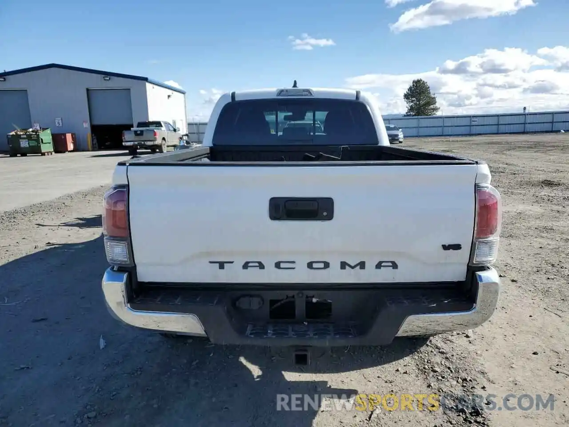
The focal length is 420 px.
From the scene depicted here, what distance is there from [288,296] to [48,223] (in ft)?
22.5

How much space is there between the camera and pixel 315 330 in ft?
8.14

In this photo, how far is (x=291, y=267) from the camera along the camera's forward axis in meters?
2.43

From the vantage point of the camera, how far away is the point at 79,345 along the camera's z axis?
138 inches

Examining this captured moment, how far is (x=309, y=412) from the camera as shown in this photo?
2654 mm

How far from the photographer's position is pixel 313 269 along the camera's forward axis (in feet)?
8.00

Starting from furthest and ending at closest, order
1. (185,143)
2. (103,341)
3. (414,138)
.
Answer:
(414,138) → (185,143) → (103,341)

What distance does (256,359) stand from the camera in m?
3.28

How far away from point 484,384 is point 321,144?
2.82 meters

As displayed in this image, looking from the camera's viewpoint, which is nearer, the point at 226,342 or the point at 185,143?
the point at 226,342

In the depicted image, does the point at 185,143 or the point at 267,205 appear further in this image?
the point at 185,143

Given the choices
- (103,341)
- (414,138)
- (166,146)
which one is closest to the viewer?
(103,341)

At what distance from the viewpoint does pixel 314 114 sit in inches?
184

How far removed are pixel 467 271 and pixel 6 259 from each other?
232 inches

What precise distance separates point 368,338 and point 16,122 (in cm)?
3696

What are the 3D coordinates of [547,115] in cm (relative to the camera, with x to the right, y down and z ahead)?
(3232, -1205, 5122)

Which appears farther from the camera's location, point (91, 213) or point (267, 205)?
point (91, 213)

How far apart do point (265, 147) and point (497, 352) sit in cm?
296

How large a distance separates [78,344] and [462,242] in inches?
123

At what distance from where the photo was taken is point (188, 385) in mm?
2941

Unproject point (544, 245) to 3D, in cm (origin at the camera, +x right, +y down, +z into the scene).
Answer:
(376, 46, 604)

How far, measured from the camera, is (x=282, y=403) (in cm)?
275

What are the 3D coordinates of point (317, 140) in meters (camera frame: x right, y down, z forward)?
(0.37, -0.82, 4.66)
